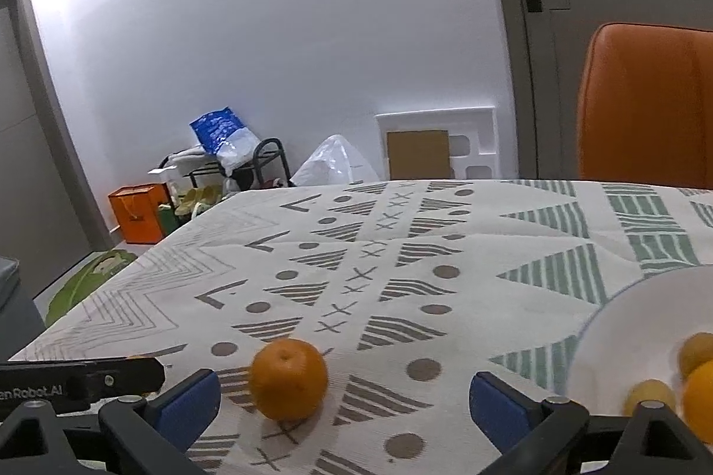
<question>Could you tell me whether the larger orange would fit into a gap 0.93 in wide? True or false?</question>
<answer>False</answer>
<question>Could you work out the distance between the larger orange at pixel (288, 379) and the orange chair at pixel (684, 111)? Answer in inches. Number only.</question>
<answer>26.2</answer>
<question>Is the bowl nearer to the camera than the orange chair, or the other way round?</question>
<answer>bowl</answer>
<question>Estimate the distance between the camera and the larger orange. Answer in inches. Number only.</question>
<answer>7.8</answer>
